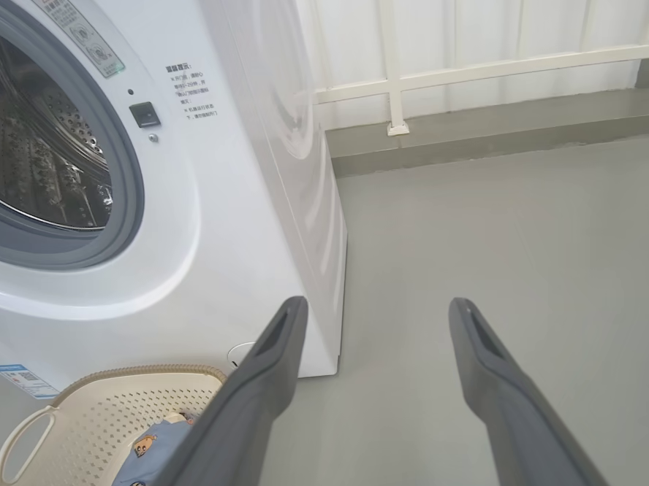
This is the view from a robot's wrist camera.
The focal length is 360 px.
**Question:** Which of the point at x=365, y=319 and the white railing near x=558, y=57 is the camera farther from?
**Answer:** The white railing near x=558, y=57

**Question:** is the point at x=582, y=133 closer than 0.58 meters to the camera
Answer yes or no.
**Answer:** No

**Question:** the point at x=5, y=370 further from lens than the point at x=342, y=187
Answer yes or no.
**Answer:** No

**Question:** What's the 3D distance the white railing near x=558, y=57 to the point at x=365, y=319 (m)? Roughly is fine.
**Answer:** About 0.90 meters

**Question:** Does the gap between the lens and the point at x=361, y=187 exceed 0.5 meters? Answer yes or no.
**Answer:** Yes

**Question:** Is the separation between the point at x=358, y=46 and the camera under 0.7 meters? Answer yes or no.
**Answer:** No

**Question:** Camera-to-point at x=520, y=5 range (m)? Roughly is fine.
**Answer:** About 0.90 meters

